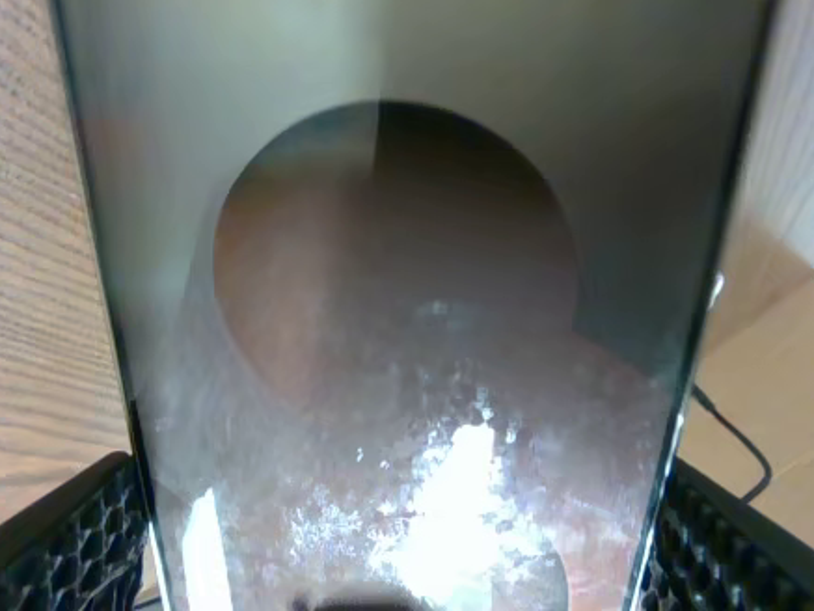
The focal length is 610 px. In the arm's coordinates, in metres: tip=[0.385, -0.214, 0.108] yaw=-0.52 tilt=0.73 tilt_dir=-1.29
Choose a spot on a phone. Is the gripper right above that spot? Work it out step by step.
Phone: pixel (412, 129)
Going straight down, the gripper lands at: (391, 491)
Gap right in the image: about 0.016 m
Gap up in the image: about 0.050 m
Image right, in the arm's axes = (cos(yaw), sin(yaw)) = (cos(-0.52), sin(-0.52)) = (0.868, -0.497)
Image up, in the arm's axes = (-sin(yaw), cos(yaw)) = (0.497, 0.868)
Move = gap right * image right + gap up * image up = 0.016 * (0.868, -0.497) + 0.050 * (0.497, 0.868) = (0.039, 0.035) m
New position = tip + move = (0.385, -0.214) + (0.039, 0.035) = (0.424, -0.179) m
Distance to move = sqrt(0.039^2 + 0.035^2) = 0.052 m
Lined up (within 0.02 m)? 0.052 >= 0.02, so no
